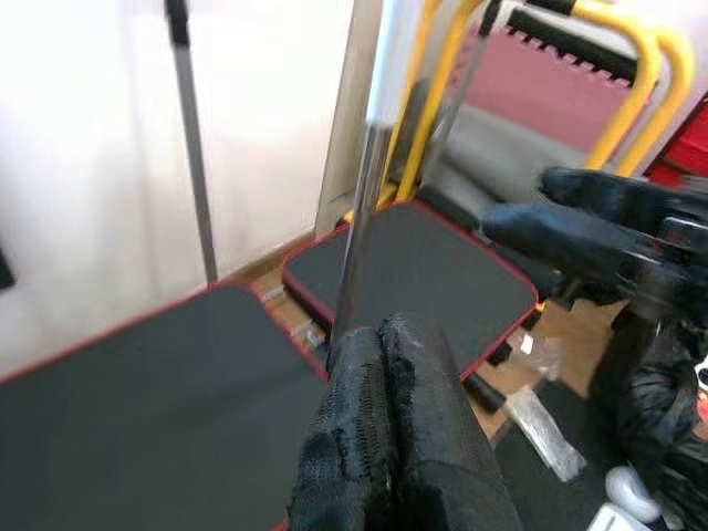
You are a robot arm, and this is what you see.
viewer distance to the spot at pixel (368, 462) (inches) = 2.5
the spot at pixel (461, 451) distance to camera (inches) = 2.4
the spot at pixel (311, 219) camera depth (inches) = 50.2
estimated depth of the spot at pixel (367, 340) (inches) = 3.4
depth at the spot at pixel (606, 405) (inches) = 40.0
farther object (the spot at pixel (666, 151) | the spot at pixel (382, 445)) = spot at pixel (666, 151)
